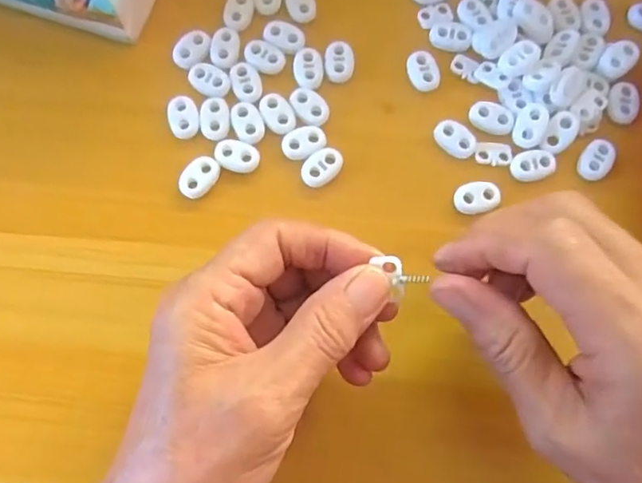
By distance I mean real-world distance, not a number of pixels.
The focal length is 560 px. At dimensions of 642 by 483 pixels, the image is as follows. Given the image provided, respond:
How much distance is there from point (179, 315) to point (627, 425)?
0.471ft

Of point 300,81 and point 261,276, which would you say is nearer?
point 261,276

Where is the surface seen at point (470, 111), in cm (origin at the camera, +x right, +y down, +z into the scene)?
(7.7, -6.7, 29.1)

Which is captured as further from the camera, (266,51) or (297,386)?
(266,51)

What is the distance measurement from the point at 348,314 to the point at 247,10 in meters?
0.186

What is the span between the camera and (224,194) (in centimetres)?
27.9

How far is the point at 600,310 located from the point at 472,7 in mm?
197

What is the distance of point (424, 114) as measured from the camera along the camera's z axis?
0.294m

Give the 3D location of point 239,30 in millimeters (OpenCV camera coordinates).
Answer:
(-43, -112, 294)

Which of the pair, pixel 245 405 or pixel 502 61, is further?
pixel 502 61

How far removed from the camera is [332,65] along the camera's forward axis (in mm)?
292

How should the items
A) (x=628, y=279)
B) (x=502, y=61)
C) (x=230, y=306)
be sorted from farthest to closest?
1. (x=502, y=61)
2. (x=230, y=306)
3. (x=628, y=279)

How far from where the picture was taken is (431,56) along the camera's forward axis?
0.294 m

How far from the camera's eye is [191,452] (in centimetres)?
17.5

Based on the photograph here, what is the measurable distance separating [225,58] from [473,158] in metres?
0.138

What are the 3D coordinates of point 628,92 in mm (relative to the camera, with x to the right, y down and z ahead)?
(159, -77, 295)

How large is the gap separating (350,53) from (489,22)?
0.253 ft

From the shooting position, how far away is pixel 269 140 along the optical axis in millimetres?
283

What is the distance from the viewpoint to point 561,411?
0.617 ft

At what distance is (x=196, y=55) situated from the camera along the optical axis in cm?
29.0

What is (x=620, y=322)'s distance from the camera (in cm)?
16.8

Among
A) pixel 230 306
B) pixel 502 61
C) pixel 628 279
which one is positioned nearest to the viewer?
pixel 628 279
